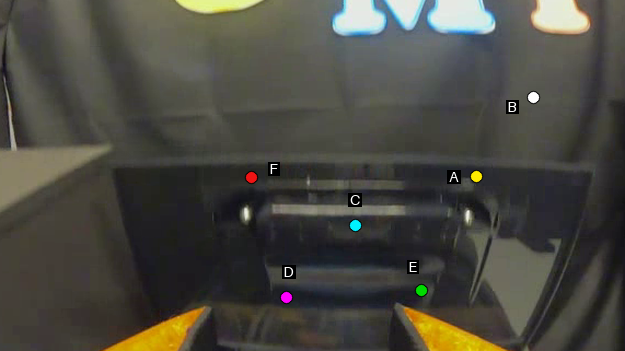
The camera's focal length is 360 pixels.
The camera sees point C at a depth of 10 in.
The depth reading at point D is 11 in.
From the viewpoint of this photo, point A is 9 in away.
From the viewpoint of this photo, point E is 10 in away.
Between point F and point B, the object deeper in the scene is point B.
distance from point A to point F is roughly 6 in
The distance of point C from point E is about 3 in.
